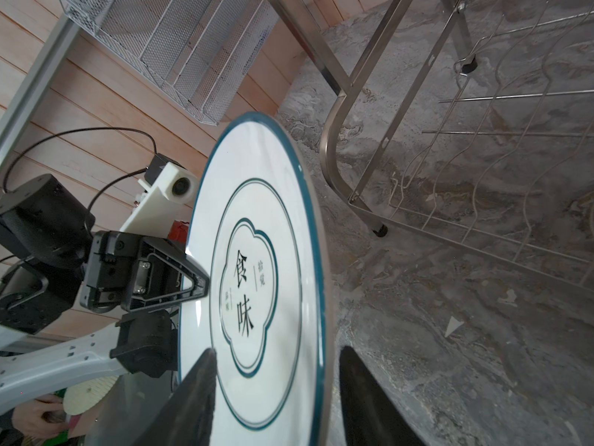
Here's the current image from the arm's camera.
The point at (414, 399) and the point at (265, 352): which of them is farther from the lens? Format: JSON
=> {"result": "point at (414, 399)"}
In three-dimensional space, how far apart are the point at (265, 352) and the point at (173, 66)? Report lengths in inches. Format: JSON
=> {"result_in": 23.8}
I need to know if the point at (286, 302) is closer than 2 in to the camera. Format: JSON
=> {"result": false}
